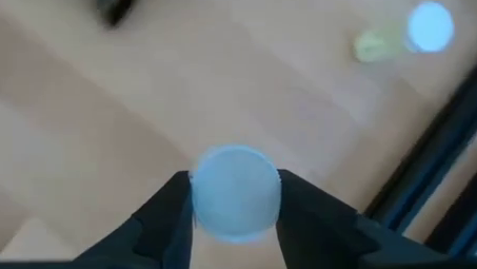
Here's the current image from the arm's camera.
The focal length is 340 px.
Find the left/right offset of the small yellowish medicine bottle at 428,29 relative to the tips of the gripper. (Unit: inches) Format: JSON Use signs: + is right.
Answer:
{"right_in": 4.5}
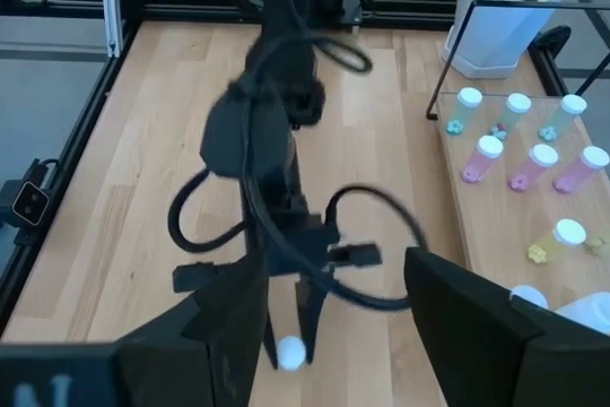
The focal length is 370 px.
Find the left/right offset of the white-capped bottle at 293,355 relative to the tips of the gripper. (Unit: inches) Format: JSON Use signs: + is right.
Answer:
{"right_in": -0.7}
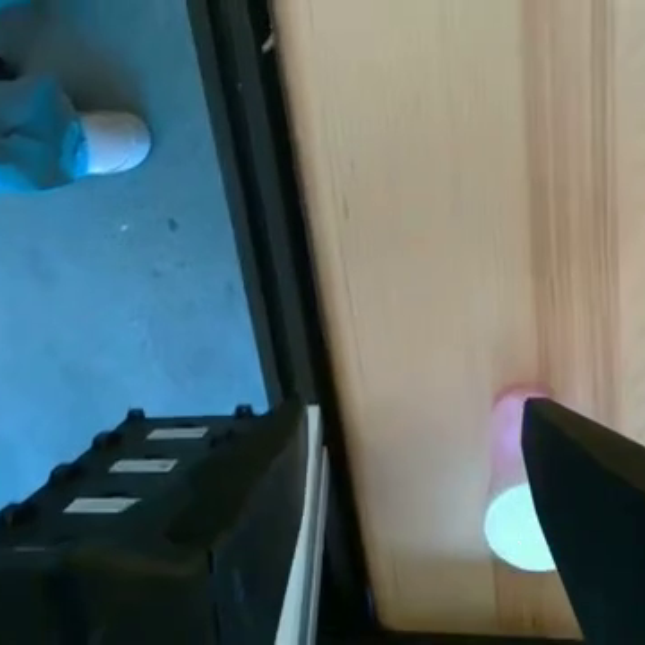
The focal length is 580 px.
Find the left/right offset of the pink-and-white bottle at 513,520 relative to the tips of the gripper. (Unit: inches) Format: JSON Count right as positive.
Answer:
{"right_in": 1.0}
